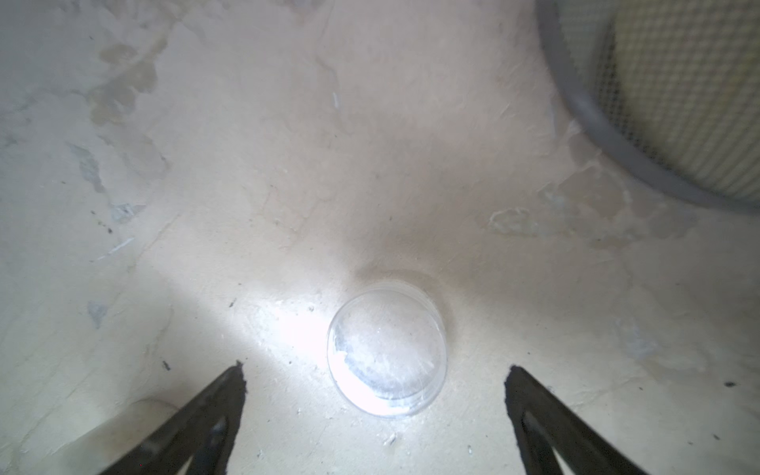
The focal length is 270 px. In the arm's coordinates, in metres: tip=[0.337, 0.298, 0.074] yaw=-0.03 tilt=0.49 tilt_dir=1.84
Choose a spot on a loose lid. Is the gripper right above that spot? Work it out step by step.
Loose lid: at (389, 350)
Where the gripper would land: (393, 330)
Error right in the picture ≈ -0.003 m
Error up in the picture ≈ -0.011 m
Picture right, in the arm's axes = (cos(yaw), sin(yaw)) = (cos(-0.03), sin(-0.03)) = (1.000, -0.030)
Picture up, in the arm's axes = (-sin(yaw), cos(yaw)) = (0.030, 1.000)
Move = error right × picture right + error up × picture up = -0.003 × (1.000, -0.030) + (-0.011) × (0.030, 1.000) = (-0.003, -0.011) m
Goal = tip + move = (0.337, 0.298) + (-0.003, -0.011) = (0.334, 0.287) m
Distance to move = √((-0.003)² + (-0.011)²) = 0.011 m
Lined up (within 0.02 m)? 0.011 < 0.02, so yes
